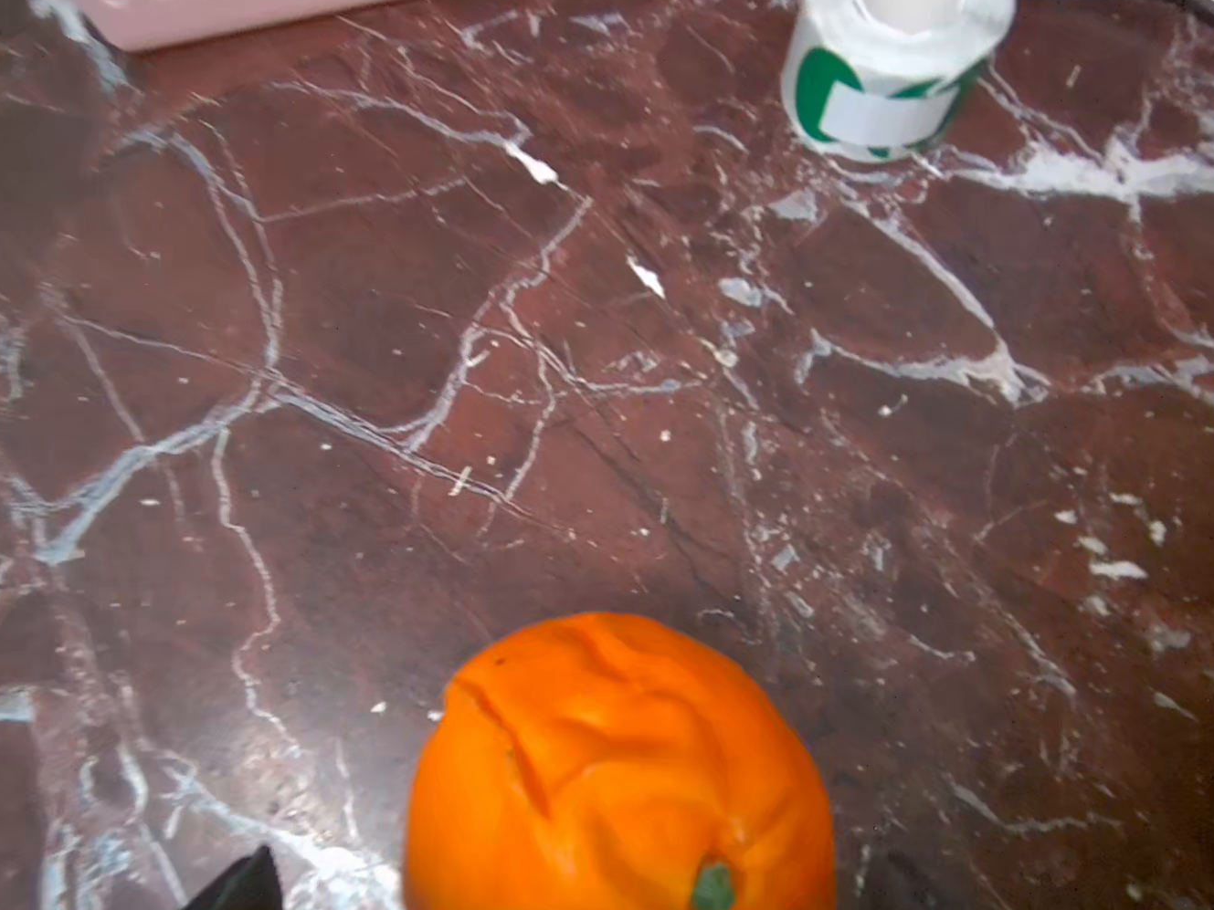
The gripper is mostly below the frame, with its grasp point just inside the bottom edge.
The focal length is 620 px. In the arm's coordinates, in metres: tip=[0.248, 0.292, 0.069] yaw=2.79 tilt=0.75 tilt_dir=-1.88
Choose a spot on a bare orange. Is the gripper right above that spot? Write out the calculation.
Bare orange: at (619, 851)
Spot straight below the gripper: (569, 888)
Error right in the image ≈ 0.007 m
Error up in the image ≈ 0.007 m
Image right, in the arm's axes = (cos(yaw), sin(yaw)) = (cos(2.79), sin(2.79)) = (-0.939, 0.344)
Image up, in the arm's axes = (-sin(yaw), cos(yaw)) = (-0.344, -0.939)
Move = error right * image right + error up * image up = 0.007 * (-0.939, 0.344) + 0.007 * (-0.344, -0.939) = (-0.009, -0.004) m
New position = tip + move = (0.248, 0.292) + (-0.009, -0.004) = (0.239, 0.288) m
Length of the move = sqrt((-0.009)^2 + (-0.004)^2) = 0.010 m
Lined up (within 0.02 m)? 0.010 < 0.02, so yes
